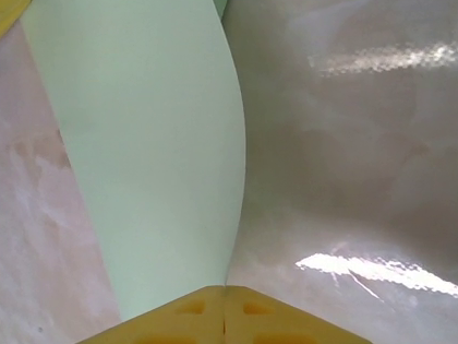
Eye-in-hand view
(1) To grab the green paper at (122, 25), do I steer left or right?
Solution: left
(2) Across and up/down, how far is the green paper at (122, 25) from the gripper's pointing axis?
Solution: The gripper should go 0.031 meters left and 0.049 meters up.
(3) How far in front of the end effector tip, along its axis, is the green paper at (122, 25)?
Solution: 0.064 meters in the pointing direction.
